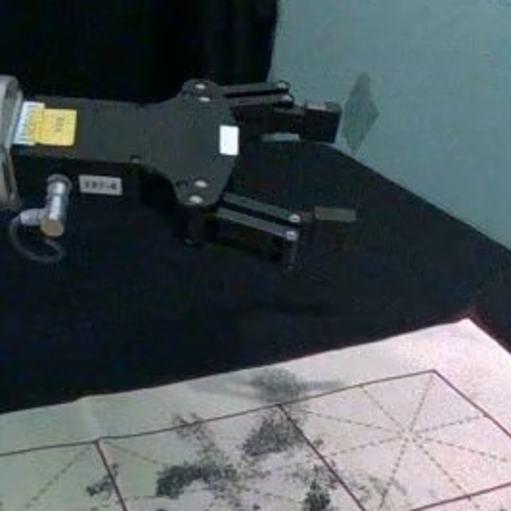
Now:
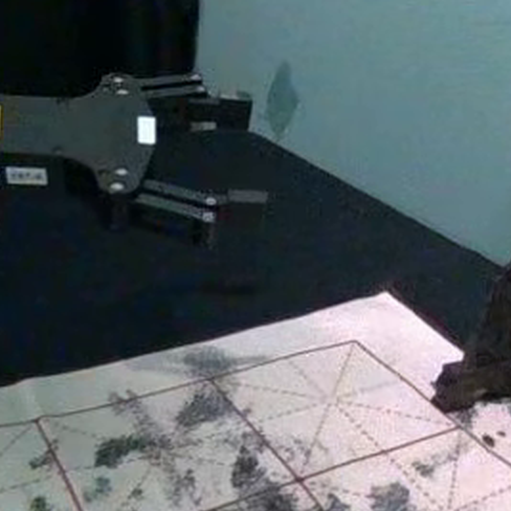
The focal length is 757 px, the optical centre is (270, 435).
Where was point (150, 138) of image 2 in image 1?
[232, 149]
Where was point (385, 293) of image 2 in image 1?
[468, 321]
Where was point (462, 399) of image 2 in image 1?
out of view
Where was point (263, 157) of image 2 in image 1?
[345, 173]
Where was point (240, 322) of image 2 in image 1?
[312, 345]
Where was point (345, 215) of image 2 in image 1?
[423, 234]
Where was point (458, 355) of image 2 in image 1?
out of view
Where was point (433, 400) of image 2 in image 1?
out of view
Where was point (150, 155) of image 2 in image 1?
[232, 167]
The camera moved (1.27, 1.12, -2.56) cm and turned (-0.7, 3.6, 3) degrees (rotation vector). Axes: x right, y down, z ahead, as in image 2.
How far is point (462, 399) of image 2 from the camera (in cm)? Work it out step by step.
Same point in image 1: out of view, so can't triangulate
Depth ≈ 39.9 cm
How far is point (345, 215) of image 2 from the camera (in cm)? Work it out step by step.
Same point in image 1: (423, 234)
Lens distortion: small
Corrected for the turn = (423, 234) rotated by (0.7, -3.6, -3) degrees = (364, 220)
Disparity in x = 364 - 345 = 19 px
Pixels from centre = 364 - 270 = 94 px
Depth = (focal length × move right - pixels from centre × move ahead) / disparity = (757 × 1.27 - 94 × (-2.56)) / 19 = (961.39 - (-240.64)) / 19 = 1202.03 / 19 = 63.3 cm
